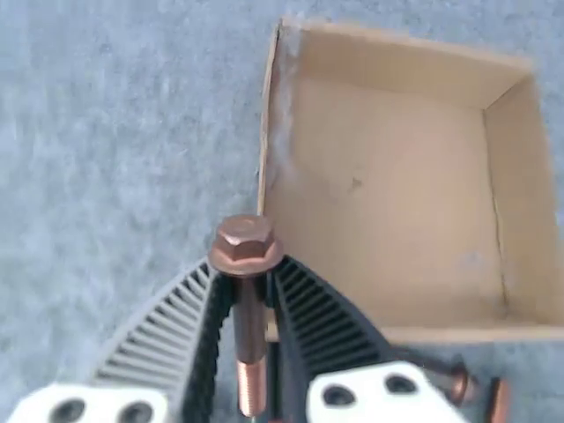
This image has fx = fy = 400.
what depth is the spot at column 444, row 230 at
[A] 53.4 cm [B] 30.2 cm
B
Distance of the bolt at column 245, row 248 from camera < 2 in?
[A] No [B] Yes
A
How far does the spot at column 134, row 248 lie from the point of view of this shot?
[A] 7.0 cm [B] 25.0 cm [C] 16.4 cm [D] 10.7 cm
B
